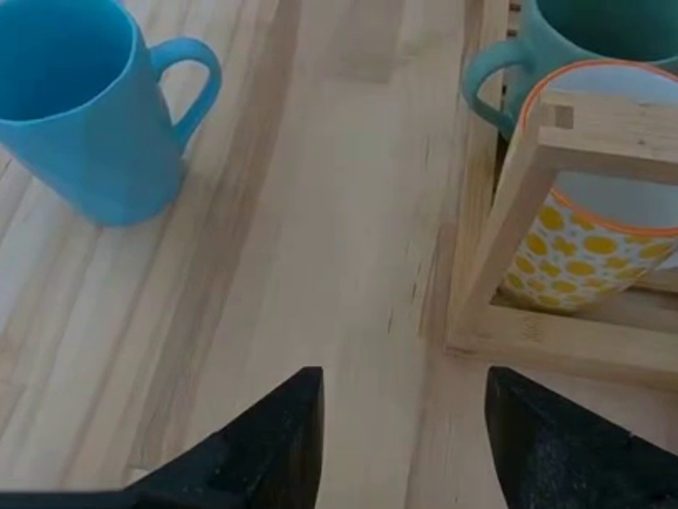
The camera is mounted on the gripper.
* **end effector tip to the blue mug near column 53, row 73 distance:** 29.2 centimeters
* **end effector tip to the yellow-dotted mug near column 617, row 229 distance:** 12.4 centimeters
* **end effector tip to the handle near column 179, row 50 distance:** 23.4 centimeters
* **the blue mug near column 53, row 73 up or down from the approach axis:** up
